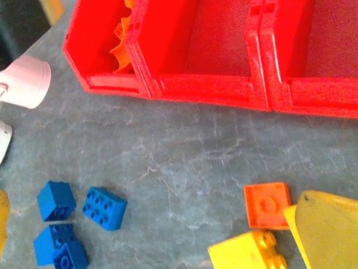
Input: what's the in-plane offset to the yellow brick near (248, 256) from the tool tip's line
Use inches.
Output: right by 2.6 / down by 4.5
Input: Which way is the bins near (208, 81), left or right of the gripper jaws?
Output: right
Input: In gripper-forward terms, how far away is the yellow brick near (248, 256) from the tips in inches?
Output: 2.3
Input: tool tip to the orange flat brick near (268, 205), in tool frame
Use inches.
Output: right by 3.5 / down by 3.8 / forward by 3.5
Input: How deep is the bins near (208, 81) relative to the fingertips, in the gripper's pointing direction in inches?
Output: 6.1
